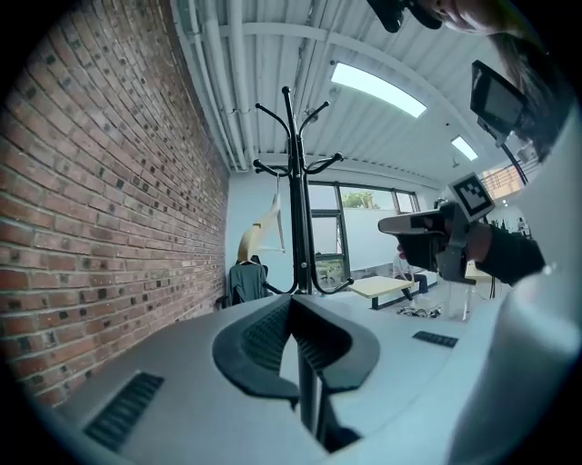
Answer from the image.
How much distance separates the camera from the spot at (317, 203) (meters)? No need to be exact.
about 2.5 m
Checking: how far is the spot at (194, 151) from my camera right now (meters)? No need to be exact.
about 1.0 m
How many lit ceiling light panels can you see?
Two light panels.
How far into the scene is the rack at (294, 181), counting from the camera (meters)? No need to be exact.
about 0.4 m
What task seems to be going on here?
Someone seems to be using hand-held grippers near a coat rack, perhaps to hang something up or take it down.
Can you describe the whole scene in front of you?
I see a bright room with a brick wall on the left, a pale ceiling with exposed pipes, and windows at the back. A black coat stand is straight ahead, with some items hanging on or near it. On the right, a gloved hand holds a device with a black-and-white square marker, and there is a pale yellow-topped table further back.
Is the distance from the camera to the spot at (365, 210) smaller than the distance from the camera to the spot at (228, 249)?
no
